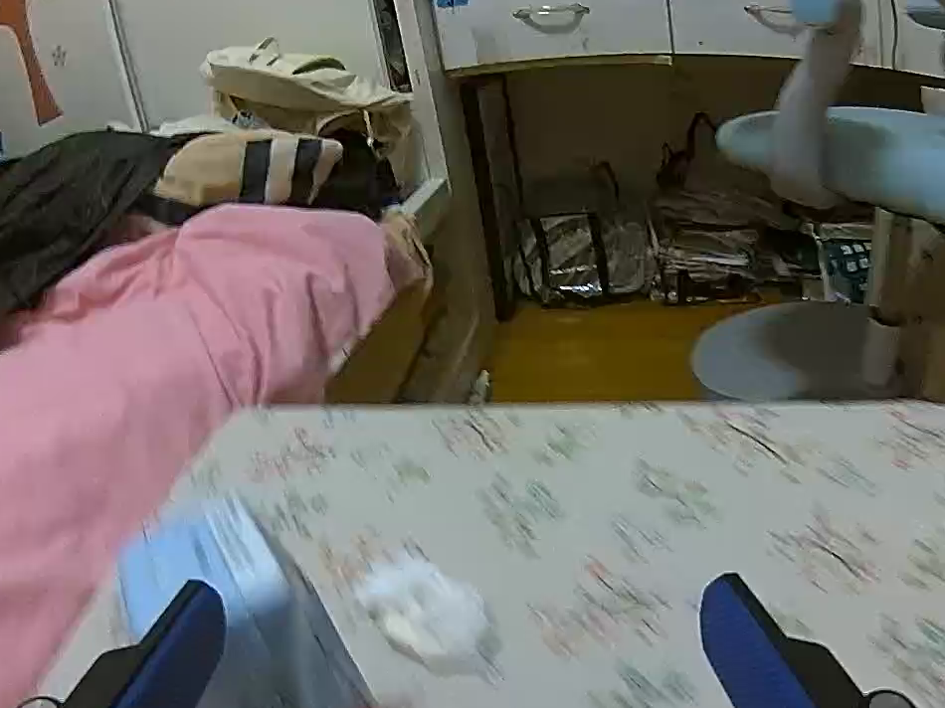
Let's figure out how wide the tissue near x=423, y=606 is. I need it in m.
0.040m
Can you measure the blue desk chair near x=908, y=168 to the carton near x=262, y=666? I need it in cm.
58.8cm
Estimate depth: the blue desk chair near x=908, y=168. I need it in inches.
15.6in
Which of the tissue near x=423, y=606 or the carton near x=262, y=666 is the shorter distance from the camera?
the carton
